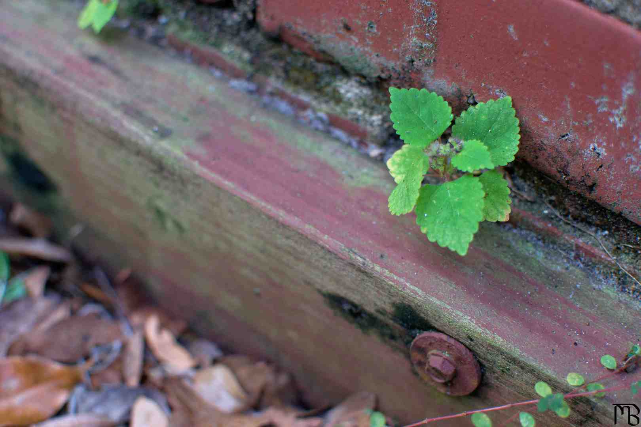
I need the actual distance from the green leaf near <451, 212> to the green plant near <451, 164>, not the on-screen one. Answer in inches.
Around 1.3 inches.
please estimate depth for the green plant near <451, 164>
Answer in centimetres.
Around 48.3 centimetres.
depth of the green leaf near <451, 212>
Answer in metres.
Around 0.465 metres.
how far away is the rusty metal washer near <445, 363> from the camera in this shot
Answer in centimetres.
Around 49.7 centimetres.
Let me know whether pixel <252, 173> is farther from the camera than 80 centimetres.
No.
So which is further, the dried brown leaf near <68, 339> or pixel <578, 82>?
The dried brown leaf near <68, 339>.
